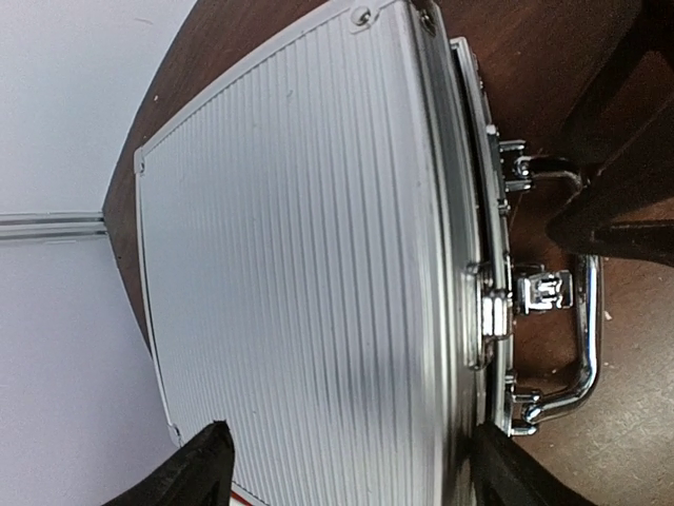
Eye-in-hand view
The spot at (531, 47) lies at roughly 5.1 inches from the camera.
Of the two, the spot at (114, 274) and the spot at (348, 431), the one nearest the camera is the spot at (348, 431).
Of the pair the spot at (97, 318) and the spot at (213, 435), the one farther out is the spot at (97, 318).
The camera sees the spot at (484, 13) at a depth of 5.4 inches.
Looking through the camera, the spot at (493, 447) is about 3.0 inches away.
